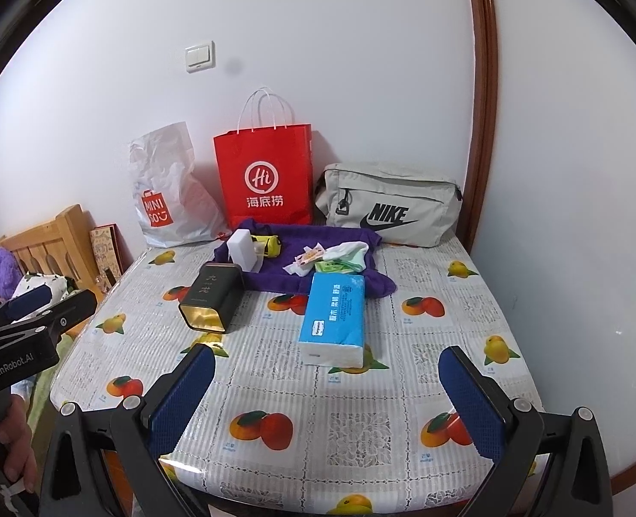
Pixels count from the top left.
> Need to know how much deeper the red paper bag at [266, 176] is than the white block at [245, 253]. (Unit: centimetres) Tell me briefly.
Looks like 11.1 cm.
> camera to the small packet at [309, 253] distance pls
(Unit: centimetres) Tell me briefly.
Maybe 56.3 cm.
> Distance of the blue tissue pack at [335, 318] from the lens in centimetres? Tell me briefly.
Maybe 36.7 cm.
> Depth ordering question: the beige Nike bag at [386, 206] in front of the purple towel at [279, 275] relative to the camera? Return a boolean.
false
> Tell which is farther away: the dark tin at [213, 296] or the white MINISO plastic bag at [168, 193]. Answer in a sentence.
It's the white MINISO plastic bag.
